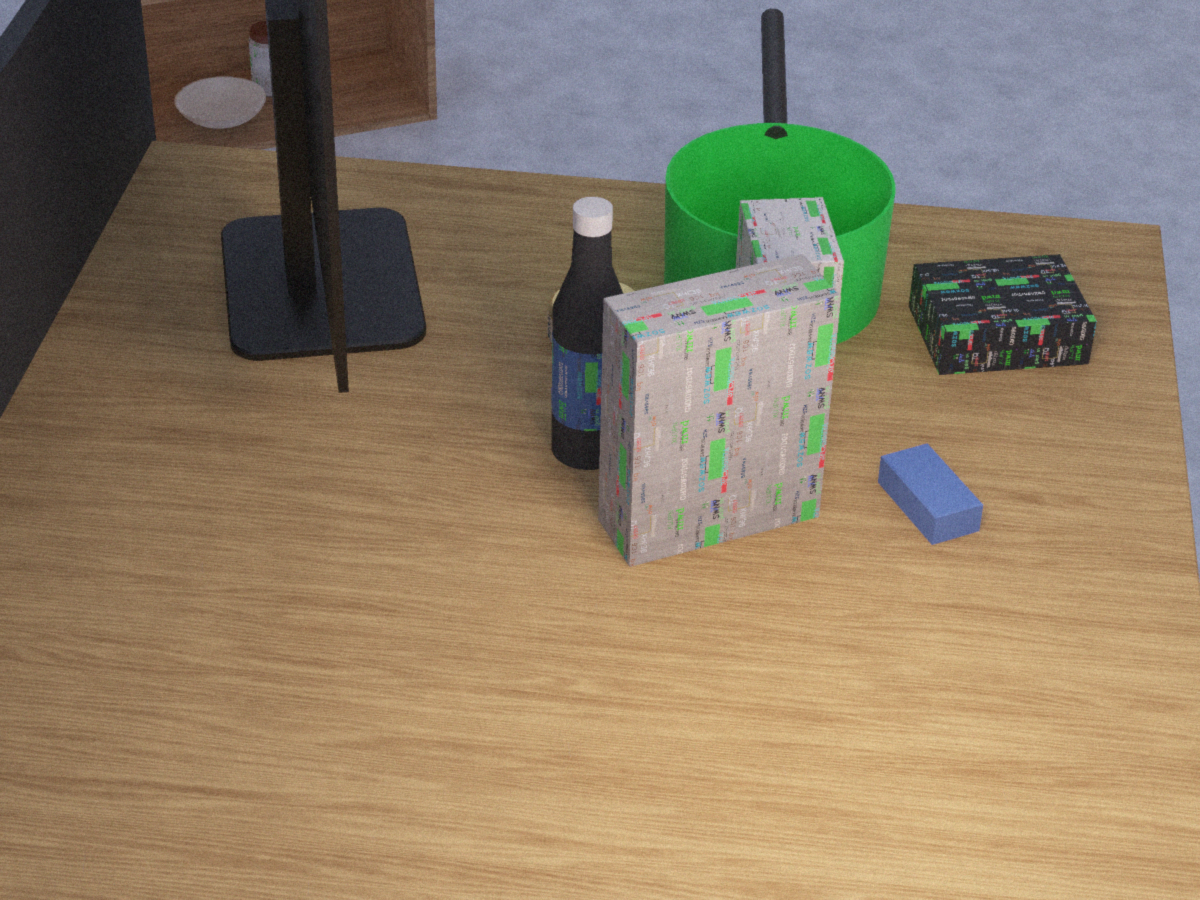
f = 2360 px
(1) I'm trying to figure out how much farther back the spot at pixel (276,249) is than the bottle seen at (582,337). Any idea?
Solution: 1.0 feet, approximately.
(2) What is the true 3D distance from the block seen at (930,494) to the bottle seen at (582,337)?
Solution: They're about 1.0 feet apart.
(3) Can you measure the box seen at (1001,314) to the spot at pixel (555,278)?
Solution: Looks like 1.3 feet.
(4) Please tell me the depth of the box seen at (1001,314) as seen from the camera.
Solution: It's about 6.6 feet away.
(5) how far away is the block seen at (930,494) from the camera in this shot
Solution: Approximately 6.1 feet.
